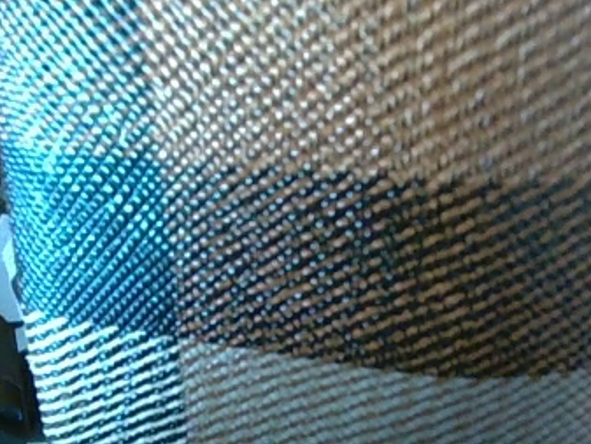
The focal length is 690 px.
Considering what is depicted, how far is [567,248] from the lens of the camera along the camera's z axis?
0.054 metres

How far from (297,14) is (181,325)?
0.028 meters

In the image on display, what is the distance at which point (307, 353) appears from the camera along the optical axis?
58 mm

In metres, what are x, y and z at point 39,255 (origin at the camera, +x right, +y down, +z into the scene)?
(-0.024, 0.003, 0.064)

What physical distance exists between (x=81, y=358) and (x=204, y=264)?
0.69 inches

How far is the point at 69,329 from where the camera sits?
2.54 inches

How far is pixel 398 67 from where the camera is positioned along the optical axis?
0.165ft

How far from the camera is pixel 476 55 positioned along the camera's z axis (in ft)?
0.163

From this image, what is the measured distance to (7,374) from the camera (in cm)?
40.5

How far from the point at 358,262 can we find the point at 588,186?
0.019m

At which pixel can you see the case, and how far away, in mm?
(363, 207), 53 mm

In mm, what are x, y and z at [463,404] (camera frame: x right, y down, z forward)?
(14, 15, 57)

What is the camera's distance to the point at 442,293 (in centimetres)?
5.5

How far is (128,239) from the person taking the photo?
5.9 centimetres
